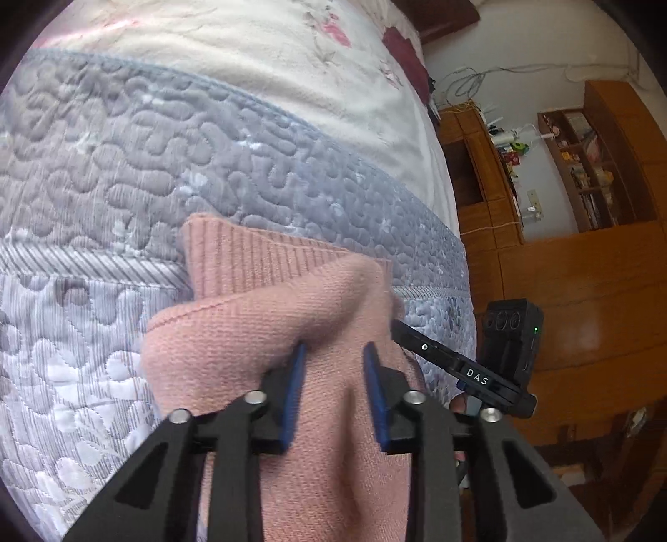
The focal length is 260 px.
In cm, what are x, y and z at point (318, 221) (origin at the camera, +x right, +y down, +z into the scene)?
(-1.3, -5.4, 22.2)

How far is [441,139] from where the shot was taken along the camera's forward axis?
1604 mm

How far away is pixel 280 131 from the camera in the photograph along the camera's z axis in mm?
202

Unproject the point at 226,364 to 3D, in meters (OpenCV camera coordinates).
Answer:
(-0.041, 0.031, 0.089)

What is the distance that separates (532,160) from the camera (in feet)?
5.246

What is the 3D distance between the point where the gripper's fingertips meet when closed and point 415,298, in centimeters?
22.5

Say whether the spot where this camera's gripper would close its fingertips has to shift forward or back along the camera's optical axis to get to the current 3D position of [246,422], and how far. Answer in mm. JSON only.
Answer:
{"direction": "back", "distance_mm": 68}

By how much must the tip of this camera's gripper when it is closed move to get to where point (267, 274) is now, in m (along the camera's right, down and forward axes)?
(-0.034, -0.039, 0.001)

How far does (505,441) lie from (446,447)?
0.063 feet

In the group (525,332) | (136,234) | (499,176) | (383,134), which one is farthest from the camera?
(499,176)

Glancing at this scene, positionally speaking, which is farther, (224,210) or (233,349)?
(224,210)

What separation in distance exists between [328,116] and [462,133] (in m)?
1.820

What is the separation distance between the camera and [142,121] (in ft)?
0.373

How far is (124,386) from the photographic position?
96 millimetres

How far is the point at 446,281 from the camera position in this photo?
0.440 m

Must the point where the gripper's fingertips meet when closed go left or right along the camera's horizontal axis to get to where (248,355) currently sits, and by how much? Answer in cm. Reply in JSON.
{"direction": "left", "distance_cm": 3.3}

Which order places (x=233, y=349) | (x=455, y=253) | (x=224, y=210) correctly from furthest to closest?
1. (x=455, y=253)
2. (x=224, y=210)
3. (x=233, y=349)

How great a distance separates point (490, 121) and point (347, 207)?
224.2cm

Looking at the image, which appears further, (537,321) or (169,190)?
(537,321)

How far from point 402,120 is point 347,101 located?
21.2 centimetres

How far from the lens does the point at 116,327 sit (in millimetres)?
100

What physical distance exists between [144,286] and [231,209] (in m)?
0.080

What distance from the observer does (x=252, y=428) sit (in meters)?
0.063

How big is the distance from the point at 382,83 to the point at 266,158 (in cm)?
42.9

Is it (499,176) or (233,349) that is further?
(499,176)

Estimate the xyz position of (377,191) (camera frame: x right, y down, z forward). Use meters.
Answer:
(0.056, -0.115, 0.303)

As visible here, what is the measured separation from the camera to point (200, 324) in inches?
3.51
